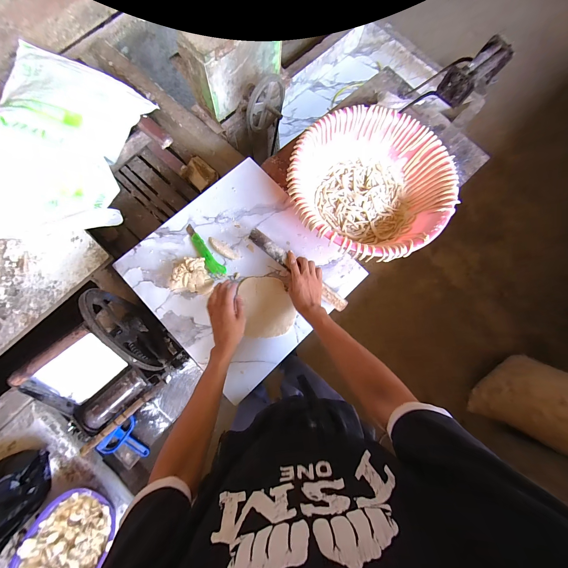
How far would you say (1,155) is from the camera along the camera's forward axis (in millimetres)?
750

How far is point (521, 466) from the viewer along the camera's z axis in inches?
45.60

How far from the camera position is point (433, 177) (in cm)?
66.6

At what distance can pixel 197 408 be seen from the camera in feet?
1.374

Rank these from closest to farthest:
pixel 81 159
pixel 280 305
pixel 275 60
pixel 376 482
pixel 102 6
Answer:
pixel 376 482, pixel 280 305, pixel 81 159, pixel 275 60, pixel 102 6

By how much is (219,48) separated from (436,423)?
1067 millimetres

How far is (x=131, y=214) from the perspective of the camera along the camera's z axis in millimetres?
1065

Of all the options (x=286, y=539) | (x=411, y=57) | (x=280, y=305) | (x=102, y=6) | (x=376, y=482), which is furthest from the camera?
(x=411, y=57)

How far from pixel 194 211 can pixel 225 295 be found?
294 millimetres

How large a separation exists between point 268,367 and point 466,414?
156.6 centimetres

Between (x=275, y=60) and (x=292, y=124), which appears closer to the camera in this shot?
(x=275, y=60)

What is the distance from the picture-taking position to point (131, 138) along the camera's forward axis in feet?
3.194

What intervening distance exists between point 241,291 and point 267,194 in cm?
29.3

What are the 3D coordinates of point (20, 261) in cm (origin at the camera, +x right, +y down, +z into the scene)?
(-92.8, -8.1, 84.6)

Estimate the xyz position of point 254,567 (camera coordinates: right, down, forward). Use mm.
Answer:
(-25, 240, 203)

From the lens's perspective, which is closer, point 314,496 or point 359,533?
point 359,533

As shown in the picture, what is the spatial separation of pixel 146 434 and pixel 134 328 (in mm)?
401

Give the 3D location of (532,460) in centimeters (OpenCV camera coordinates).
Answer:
(114.2, 81.2, 110.3)

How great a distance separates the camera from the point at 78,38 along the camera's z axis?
1088 mm

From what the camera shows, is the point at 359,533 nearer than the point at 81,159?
Yes

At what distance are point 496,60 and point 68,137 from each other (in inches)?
47.63

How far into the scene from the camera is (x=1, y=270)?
0.834 m

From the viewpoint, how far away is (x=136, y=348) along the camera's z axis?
1.961 ft
